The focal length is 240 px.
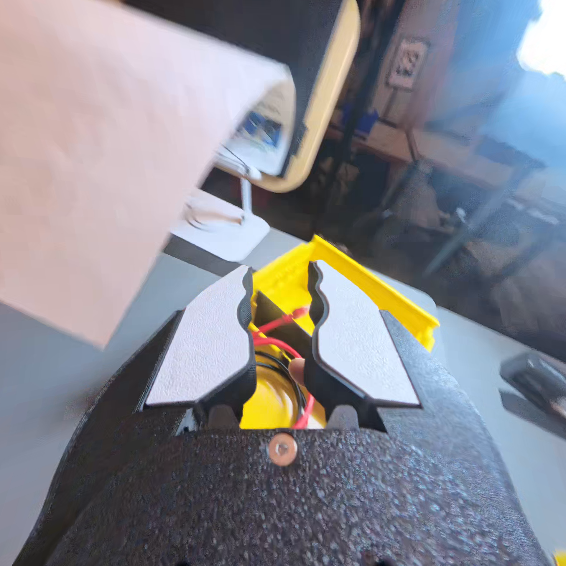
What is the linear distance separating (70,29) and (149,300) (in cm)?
28.7

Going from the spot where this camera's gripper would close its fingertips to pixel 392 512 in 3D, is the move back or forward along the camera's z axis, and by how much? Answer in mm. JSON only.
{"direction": "back", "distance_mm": 103}

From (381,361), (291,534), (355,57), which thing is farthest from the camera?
(355,57)

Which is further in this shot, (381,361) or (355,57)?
(355,57)

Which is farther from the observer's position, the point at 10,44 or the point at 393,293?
the point at 393,293

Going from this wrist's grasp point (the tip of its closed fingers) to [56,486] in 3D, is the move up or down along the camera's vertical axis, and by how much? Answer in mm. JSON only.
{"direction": "down", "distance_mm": 49}

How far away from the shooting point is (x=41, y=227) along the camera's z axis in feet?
0.38

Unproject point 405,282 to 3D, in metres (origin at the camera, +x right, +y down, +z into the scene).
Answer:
(0.894, -0.005, 1.729)

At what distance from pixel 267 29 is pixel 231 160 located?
153 millimetres

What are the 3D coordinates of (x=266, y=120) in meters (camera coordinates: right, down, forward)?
(-0.022, -0.223, 0.325)

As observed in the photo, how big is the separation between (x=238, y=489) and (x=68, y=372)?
0.33 m

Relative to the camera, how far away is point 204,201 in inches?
20.95

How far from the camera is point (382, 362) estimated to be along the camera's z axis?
2.86 inches

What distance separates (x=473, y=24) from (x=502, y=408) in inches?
21.48

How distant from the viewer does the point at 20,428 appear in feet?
0.74

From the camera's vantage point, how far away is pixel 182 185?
0.411ft

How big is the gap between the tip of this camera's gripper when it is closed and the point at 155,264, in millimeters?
326

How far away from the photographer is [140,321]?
323 millimetres

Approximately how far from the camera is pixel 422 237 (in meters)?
2.26

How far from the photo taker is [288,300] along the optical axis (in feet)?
1.35

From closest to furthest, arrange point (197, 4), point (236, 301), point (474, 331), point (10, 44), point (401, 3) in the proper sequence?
point (236, 301) < point (10, 44) < point (197, 4) < point (474, 331) < point (401, 3)

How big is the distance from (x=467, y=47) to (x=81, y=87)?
426mm

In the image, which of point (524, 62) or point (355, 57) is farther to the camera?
point (355, 57)

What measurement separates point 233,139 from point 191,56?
9.12 inches

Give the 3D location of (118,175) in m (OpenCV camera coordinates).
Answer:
(-0.083, -0.054, 0.120)

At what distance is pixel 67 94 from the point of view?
120 millimetres

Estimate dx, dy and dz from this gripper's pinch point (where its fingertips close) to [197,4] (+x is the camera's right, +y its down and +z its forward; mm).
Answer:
(-106, -340, 153)
